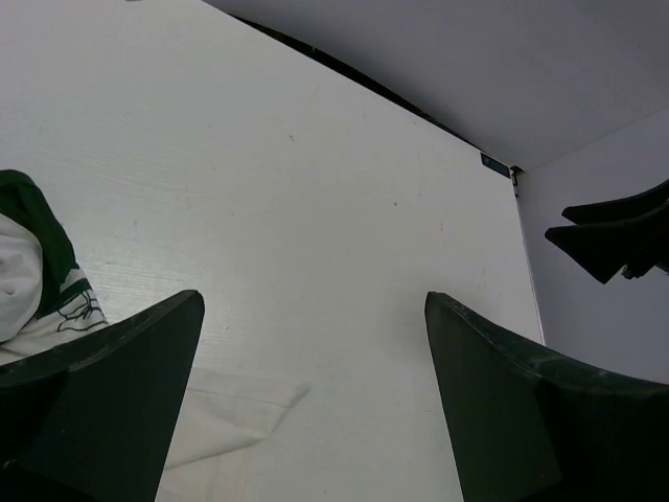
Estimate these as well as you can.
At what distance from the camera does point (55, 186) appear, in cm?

About 40.0 cm from the camera.

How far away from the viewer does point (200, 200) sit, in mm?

Maybe 485 mm.

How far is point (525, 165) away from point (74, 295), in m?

About 0.973 m, straight-line.

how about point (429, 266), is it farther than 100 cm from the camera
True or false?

False.

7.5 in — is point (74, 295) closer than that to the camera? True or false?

False.

